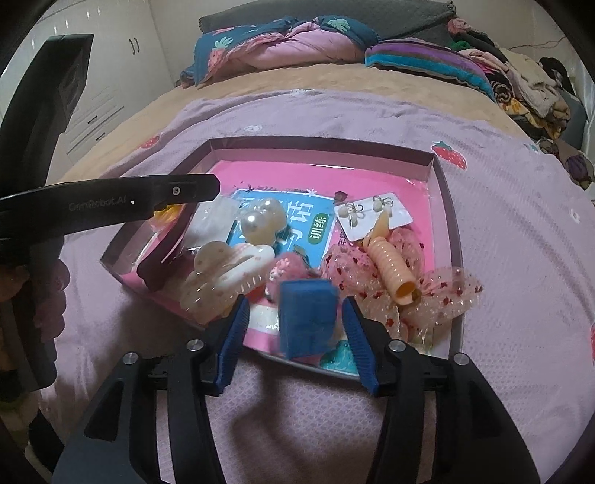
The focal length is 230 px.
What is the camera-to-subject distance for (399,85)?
0.522 m

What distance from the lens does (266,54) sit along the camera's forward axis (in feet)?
2.685

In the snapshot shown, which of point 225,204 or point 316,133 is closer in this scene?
point 225,204

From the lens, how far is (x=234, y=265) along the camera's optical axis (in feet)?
0.507

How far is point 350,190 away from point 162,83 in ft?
9.460

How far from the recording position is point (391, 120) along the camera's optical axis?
1.079 feet

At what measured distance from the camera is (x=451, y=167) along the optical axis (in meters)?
0.228

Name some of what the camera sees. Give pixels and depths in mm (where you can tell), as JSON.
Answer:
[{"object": "small blue box", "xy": [307, 317], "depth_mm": 112}, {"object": "coiled peach hair tie", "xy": [391, 268]}, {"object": "dotted bow", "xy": [439, 294], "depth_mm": 107}, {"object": "tray", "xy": [452, 223], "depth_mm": 149}, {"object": "pearl hair ornament", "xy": [260, 222], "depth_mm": 175}]

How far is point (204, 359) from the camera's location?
69 millimetres

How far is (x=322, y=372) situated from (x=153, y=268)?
16.3 centimetres

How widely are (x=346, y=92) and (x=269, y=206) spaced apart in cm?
43.9

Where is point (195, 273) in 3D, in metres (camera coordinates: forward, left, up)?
(0.152, 0.072, -0.021)

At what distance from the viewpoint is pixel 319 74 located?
651 millimetres

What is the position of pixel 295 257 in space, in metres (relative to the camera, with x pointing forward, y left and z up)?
(0.149, 0.000, -0.008)

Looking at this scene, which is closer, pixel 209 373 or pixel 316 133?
pixel 209 373

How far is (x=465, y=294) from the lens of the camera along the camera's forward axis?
9.8cm

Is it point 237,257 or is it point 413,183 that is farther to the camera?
point 413,183

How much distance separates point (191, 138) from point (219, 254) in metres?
0.323
